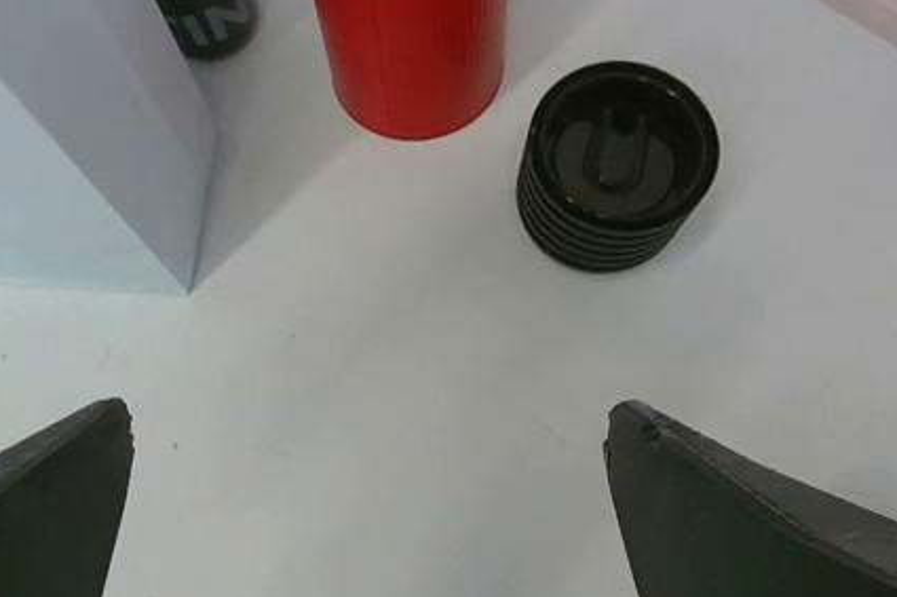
Q1. Which side of the black cup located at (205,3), left or right in the image, would need padding to protect it from a sideways knock against the lid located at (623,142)?
A1. Right.

Q2. From the camera's view, would pushing the black cup on its right side make it slide toward the lid?
A2. No.

Q3. If you pan a magnifier downward starting at the photo's top edge, which of the black cup or the lid does it pass over first?
A3. The black cup.

